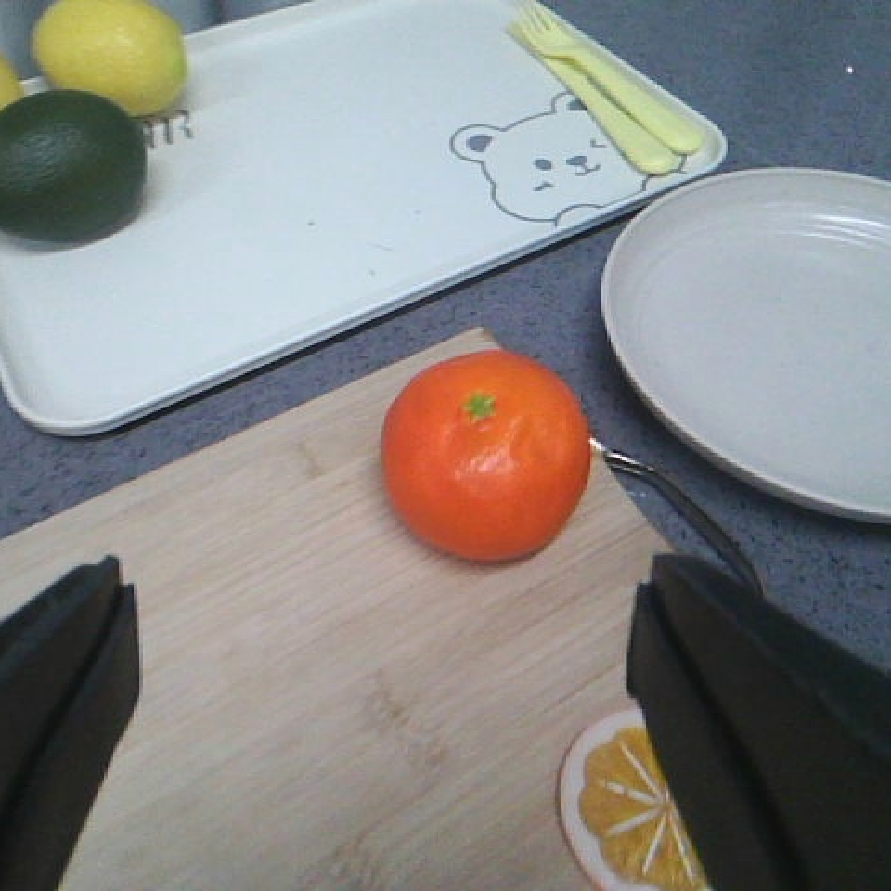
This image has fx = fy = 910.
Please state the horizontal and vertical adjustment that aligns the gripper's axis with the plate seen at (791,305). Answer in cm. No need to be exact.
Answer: Right by 19 centimetres, then down by 3 centimetres
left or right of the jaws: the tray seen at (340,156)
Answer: Left
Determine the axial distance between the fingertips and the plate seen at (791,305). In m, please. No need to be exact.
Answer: 0.30 metres
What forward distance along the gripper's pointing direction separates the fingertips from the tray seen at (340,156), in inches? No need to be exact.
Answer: 16 inches
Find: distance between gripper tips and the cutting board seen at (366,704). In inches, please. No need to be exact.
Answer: 7 inches
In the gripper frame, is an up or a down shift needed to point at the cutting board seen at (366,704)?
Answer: Down
